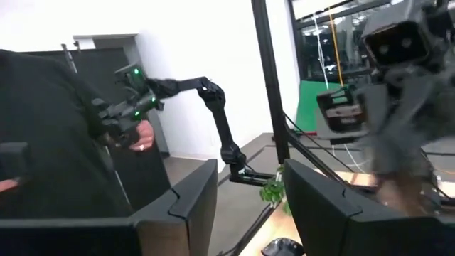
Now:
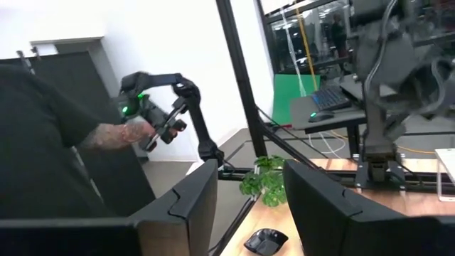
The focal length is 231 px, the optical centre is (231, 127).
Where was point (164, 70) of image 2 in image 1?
[192, 69]
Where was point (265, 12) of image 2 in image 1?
[296, 17]
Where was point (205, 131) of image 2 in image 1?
[228, 134]
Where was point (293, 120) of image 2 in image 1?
[318, 129]
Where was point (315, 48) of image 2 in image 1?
[345, 56]
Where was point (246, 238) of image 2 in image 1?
[263, 245]
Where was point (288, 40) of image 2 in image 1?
[318, 46]
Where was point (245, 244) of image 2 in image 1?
[262, 251]
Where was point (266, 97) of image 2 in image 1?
[292, 103]
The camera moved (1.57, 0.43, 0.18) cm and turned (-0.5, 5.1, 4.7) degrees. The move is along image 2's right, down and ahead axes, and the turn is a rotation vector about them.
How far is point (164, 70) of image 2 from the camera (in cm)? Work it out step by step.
In image 1: (192, 69)
Lens distortion: small
Corrected for the turn = (192, 69) rotated by (0.5, -5.1, -4.7) degrees = (166, 70)
Disparity in x = 166 - 164 = 2 px, too small to triangulate
Depth: about 345.5 cm
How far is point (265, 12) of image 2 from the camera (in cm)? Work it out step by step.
In image 1: (296, 17)
Lens distortion: small
Corrected for the turn = (296, 17) rotated by (0.5, -5.1, -4.7) degrees = (265, 13)
Disparity in y = 13 - 12 = 1 px, too small to triangulate
Depth: about 372.1 cm
